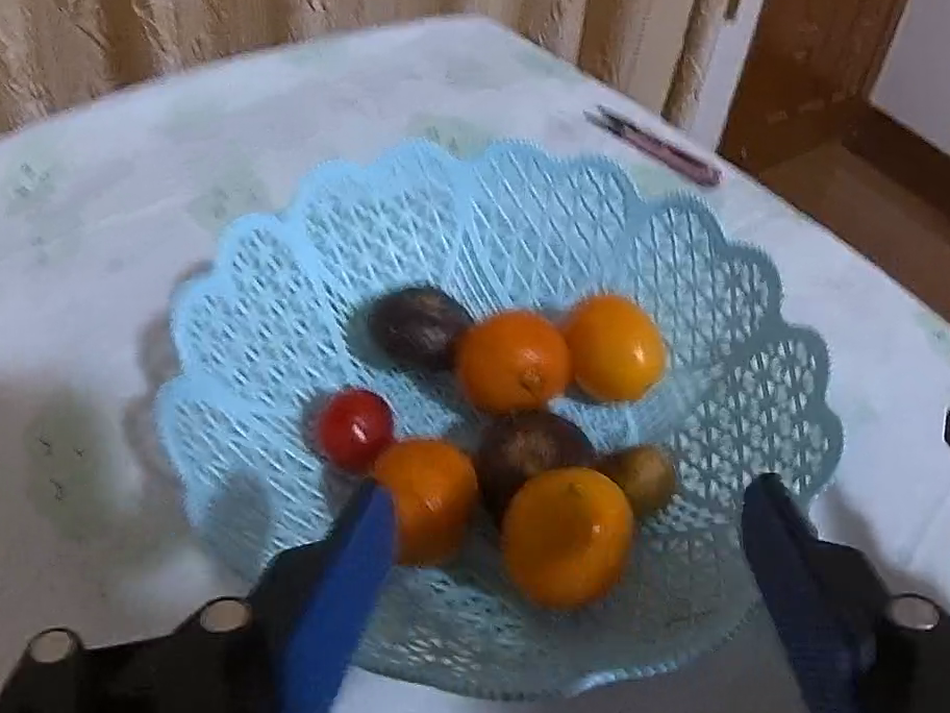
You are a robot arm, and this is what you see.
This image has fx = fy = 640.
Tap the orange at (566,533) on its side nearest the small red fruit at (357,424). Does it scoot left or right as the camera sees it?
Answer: right
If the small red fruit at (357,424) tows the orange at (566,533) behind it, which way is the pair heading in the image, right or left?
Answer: left
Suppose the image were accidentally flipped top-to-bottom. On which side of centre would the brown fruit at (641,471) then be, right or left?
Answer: right
